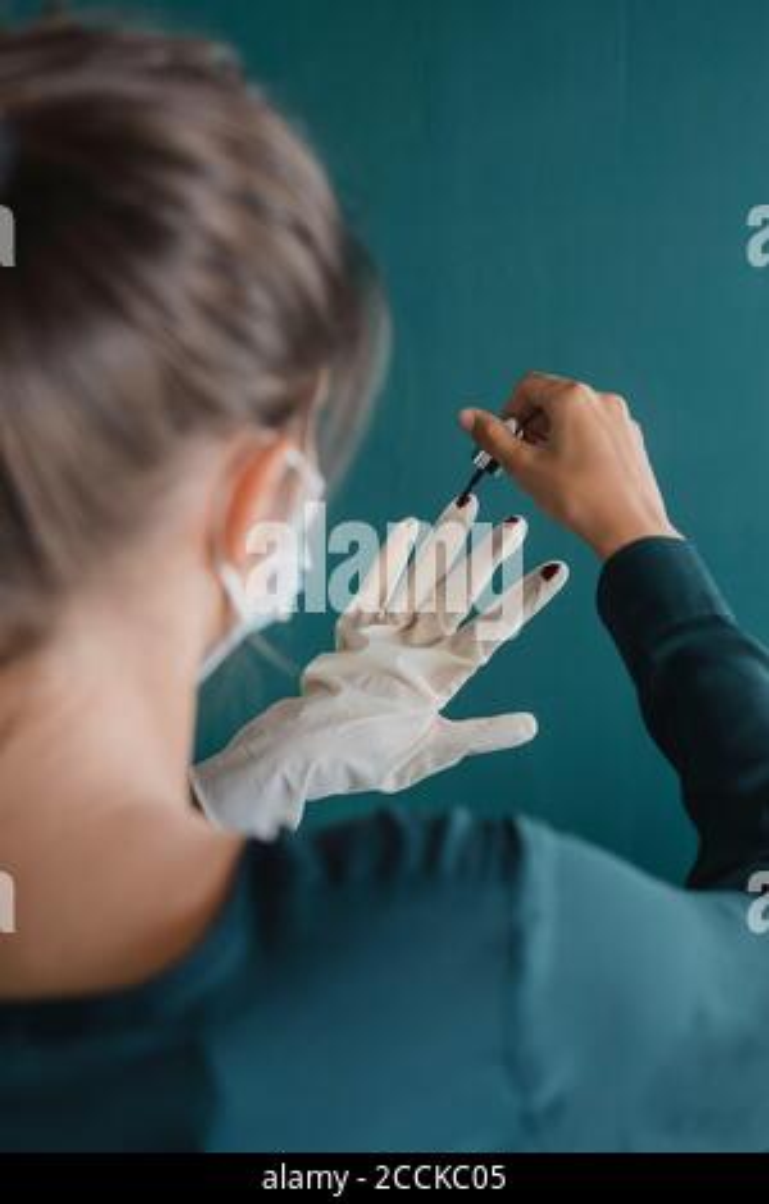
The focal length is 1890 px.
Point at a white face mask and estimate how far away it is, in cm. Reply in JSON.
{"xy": [272, 567], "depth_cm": 90.8}
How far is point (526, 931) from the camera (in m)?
0.806
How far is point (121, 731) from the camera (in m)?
0.842
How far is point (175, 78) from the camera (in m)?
0.804
